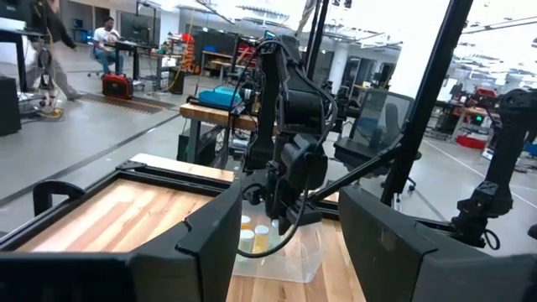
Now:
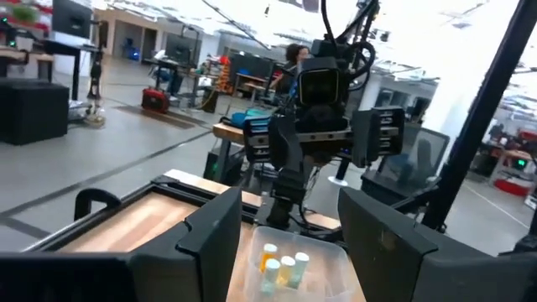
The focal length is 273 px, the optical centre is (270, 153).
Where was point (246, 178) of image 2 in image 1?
[221, 157]
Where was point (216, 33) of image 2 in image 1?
[175, 9]
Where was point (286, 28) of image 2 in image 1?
[249, 1]
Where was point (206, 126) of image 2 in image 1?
[175, 108]
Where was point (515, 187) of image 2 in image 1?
[474, 141]
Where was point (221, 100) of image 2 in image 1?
[188, 80]
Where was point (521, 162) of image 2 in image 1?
[479, 117]
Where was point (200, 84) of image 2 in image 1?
[163, 65]
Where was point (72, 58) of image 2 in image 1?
[13, 45]
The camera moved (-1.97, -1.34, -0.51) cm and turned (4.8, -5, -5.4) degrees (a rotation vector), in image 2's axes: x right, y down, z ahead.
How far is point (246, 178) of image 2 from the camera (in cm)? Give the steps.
Same point in image 1: (221, 157)
Lens distortion: small
With the camera's turn undone = (221, 157) rotated by (-4.8, 5, 5.4) degrees = (244, 176)
Shift in x = 244 - 246 = -2 px, too small to triangulate
Estimated depth ~ 267.7 cm
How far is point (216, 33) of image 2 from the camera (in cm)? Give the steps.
Same point in image 1: (175, 9)
Lens distortion: small
With the camera's turn undone = (175, 9) rotated by (-4.8, 5, 5.4) degrees = (216, 33)
Shift in x = 216 - 216 = 0 px, too small to triangulate
Estimated depth ~ 519.5 cm
